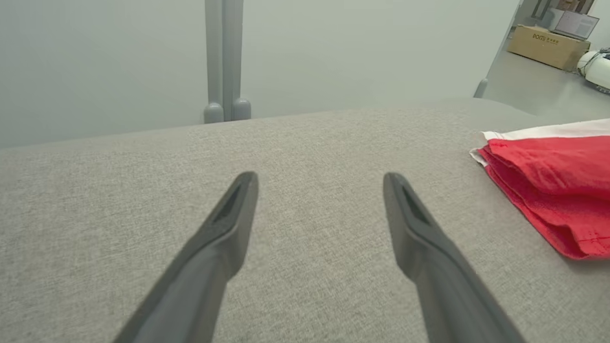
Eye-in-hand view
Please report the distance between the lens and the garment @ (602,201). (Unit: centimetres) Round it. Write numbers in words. Twenty-four centimetres.
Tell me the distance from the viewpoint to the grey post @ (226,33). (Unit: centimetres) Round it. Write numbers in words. Fifty-six centimetres.
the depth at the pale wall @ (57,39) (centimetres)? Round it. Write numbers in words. Forty-four centimetres.
